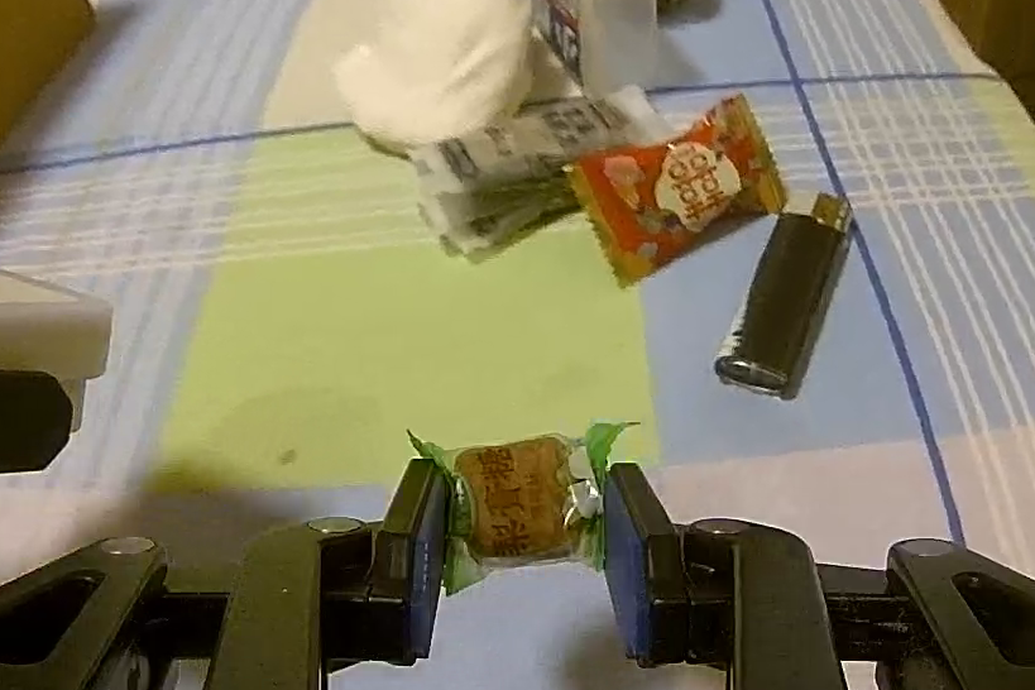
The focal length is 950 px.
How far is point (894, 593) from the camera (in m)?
0.084
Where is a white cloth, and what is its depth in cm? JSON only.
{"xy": [444, 66], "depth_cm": 34.9}
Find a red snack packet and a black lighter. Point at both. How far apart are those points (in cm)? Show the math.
Red snack packet: pixel (647, 197), depth ≈ 29.5 cm
Black lighter: pixel (766, 345), depth ≈ 26.0 cm
Offset across the image ≈ 5.2 cm
Depth offset = 29.5 - 26.0 = 3.5 cm
Straight-line distance = sqrt(offset across the image^2 + depth offset^2) = sqrt(5.2^2 + 3.5^2) = 6.3 cm
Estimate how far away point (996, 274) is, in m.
0.279
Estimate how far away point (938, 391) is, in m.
0.250
